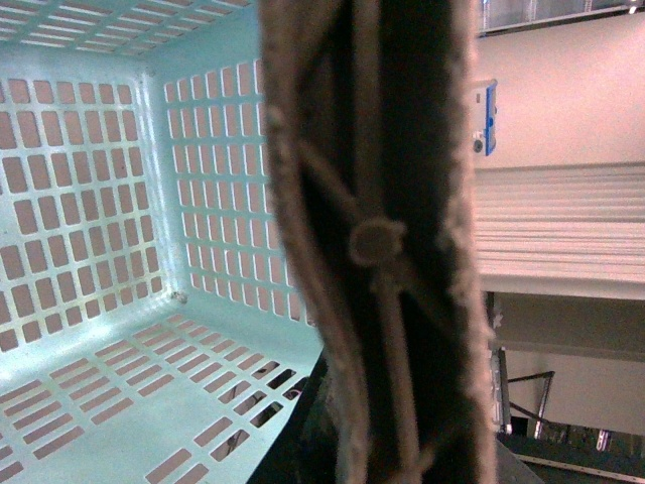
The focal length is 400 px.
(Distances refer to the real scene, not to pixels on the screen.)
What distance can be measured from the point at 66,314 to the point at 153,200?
0.106 metres

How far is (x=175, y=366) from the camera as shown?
28.0 centimetres

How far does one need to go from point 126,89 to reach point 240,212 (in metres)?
0.123

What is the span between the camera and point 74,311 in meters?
0.293

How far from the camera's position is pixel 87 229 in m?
0.289

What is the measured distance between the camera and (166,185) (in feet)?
1.060

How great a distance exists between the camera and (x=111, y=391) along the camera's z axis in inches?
10.25

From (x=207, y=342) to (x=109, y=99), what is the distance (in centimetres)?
18.9

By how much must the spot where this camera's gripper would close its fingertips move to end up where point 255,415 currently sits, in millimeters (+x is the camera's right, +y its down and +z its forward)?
(-49, 79, 137)

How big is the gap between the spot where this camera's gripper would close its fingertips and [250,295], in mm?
222

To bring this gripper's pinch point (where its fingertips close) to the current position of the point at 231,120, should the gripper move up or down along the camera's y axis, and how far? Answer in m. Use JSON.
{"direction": "up", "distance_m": 0.108}

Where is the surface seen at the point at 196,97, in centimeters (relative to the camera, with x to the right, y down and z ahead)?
(-8.9, -10.6, 28.3)

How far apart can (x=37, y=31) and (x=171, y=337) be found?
8.43 inches

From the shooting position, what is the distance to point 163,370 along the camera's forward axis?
277 mm

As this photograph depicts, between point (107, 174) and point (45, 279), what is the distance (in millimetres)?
84

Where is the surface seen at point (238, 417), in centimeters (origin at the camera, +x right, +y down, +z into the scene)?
(-5.0, 10.1, 23.8)

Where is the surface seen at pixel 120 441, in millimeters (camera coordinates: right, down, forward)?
(-114, 110, 226)

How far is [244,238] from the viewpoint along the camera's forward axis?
300mm

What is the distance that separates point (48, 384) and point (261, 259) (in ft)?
0.538

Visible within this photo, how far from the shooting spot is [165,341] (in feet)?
1.007

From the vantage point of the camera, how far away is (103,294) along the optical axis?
308 mm
